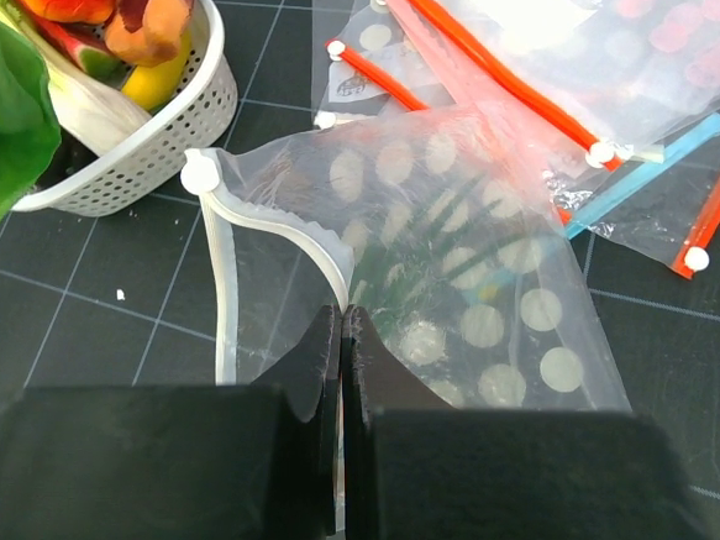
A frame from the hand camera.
Q1. distance from camera to the spot at pixel (686, 100) in inches? Answer in a sentence.
A1. Looking through the camera, the spot at pixel (686, 100) is about 13.8 inches away.

Q2. Report the depth value at the spot at pixel (10, 356). Answer in inches. Answer in a sentence.
A2. The distance from the camera to the spot at pixel (10, 356) is 16.7 inches.

Q3. How far is the spot at pixel (271, 29) from me, looking through this camera in inches? Answer in a sentence.
A3. The depth of the spot at pixel (271, 29) is 18.2 inches.

Q4. Check whether the distance from the camera to the spot at pixel (172, 465) is below 0.6 inches. Reply YES or NO.
A4. NO

Q5. What depth does the camera see the spot at pixel (550, 266) at in inches? Answer in a sentence.
A5. The photo places the spot at pixel (550, 266) at a depth of 13.9 inches.

